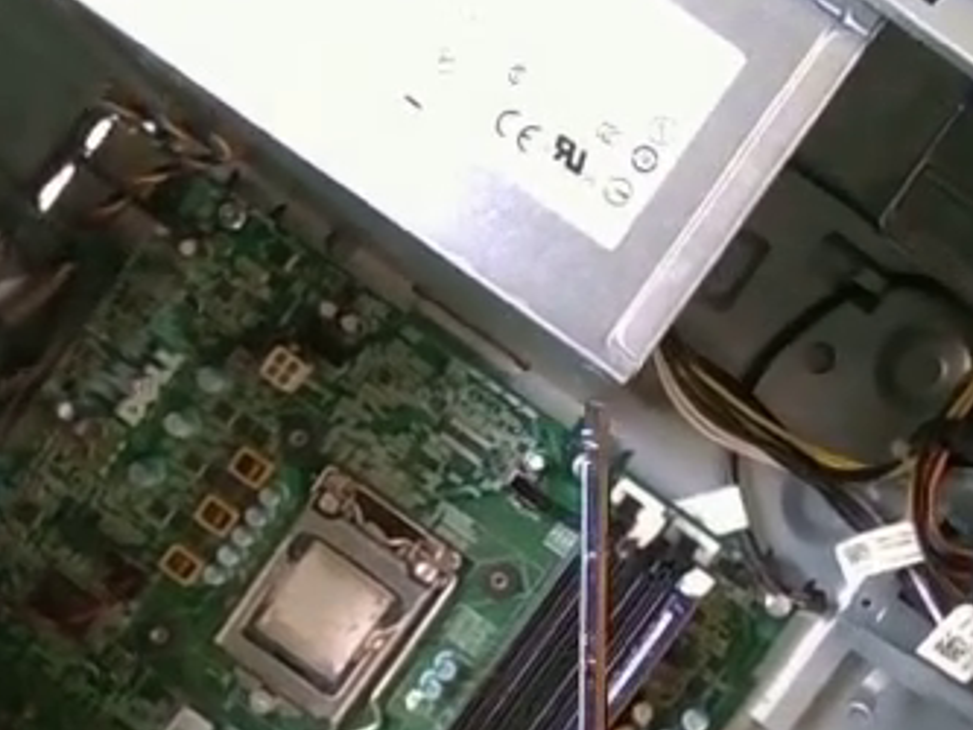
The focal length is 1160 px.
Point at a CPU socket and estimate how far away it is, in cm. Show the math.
Location: (355, 582)
Edges: (279, 693), (399, 514)
Apparent size = √((399 - 279)² + (693 - 514)²) = 216 px
Actual size ≈ 6.6 cm
Depth = focal length · actual size / apparent size = 1160 · 6.6 / 216 = 35.4 cm
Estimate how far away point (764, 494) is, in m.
0.364
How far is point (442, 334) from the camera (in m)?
0.357
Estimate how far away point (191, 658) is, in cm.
35.7
